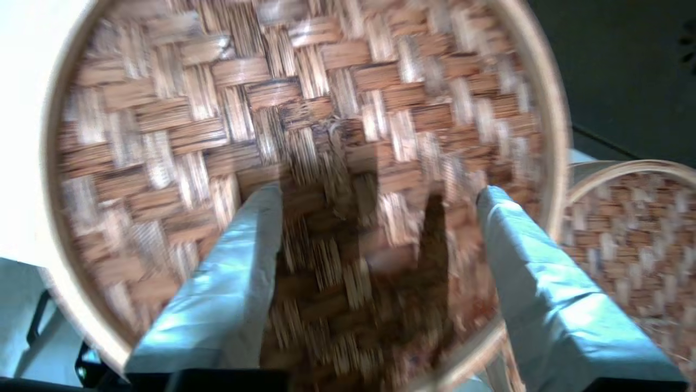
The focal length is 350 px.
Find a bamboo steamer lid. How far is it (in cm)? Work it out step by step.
Location: (383, 102)
Edges: (43, 194), (564, 194)
Size in pixels = 564 - 43 = 521 px
Real size ≈ 26.4 cm
Depth = focal length × real size / size in pixels = 350 × 26.4 / 521 = 17.7 cm
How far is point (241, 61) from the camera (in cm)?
16.9
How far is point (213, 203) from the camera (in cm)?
17.1
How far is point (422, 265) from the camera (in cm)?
19.5
